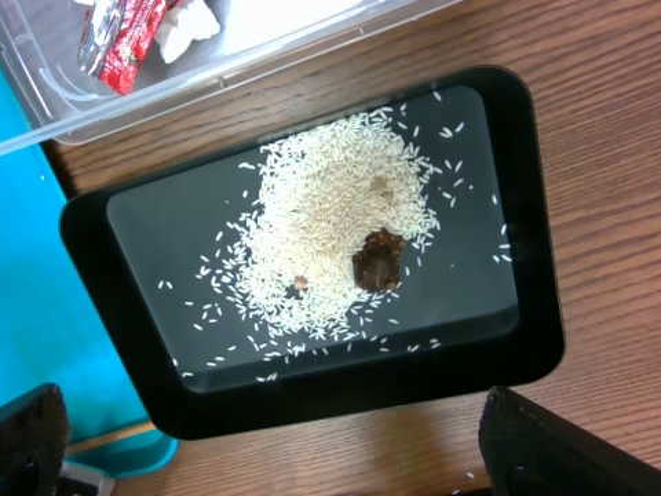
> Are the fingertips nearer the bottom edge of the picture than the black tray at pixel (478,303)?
yes
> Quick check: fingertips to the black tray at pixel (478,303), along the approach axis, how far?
18.5 centimetres
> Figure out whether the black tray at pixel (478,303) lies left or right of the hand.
right
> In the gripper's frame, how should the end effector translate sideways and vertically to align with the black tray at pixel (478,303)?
13.7 centimetres right, 8.8 centimetres down
